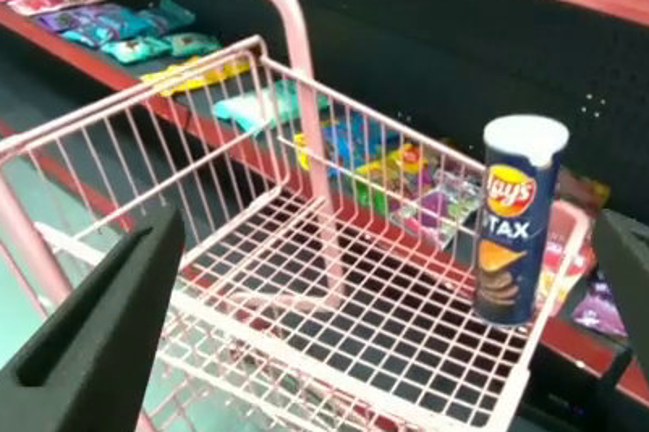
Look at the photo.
Judging by the image, how wide do you think the can @ (526, 138) is? Measure in centimeters.
=> around 5.8 centimetres
Okay, and how long is the can @ (526, 138)? Measure in centimeters.
=> around 20.9 centimetres
